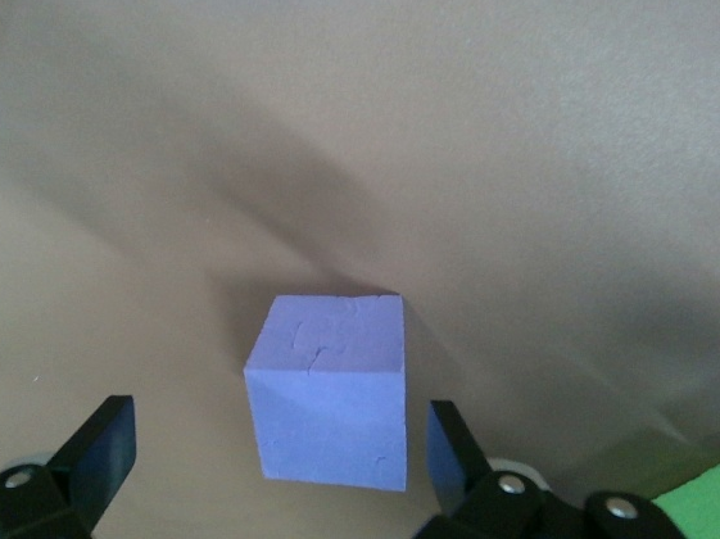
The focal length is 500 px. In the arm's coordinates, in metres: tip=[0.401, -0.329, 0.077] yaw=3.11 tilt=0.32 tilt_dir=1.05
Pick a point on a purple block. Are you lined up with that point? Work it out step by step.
Purple block: pixel (325, 375)
Where the gripper would land: (298, 370)
Offset right in the picture ≈ 0.011 m
Offset up in the picture ≈ 0.001 m
Picture right, in the arm's axes = (cos(yaw), sin(yaw)) = (cos(3.11), sin(3.11)) = (-1.000, 0.032)
Picture up, in the arm's axes = (-sin(yaw), cos(yaw)) = (-0.032, -1.000)
Move = offset right × picture right + offset up × picture up = 0.011 × (-1.000, 0.032) + 0.001 × (-0.032, -1.000) = (-0.011, -0.001) m
Target = tip + move = (0.401, -0.329) + (-0.011, -0.001) = (0.390, -0.330) m
Length of the move = √((-0.011)² + (-0.001)²) = 0.011 m
Lined up (within 0.02 m)? 0.011 < 0.02, so yes
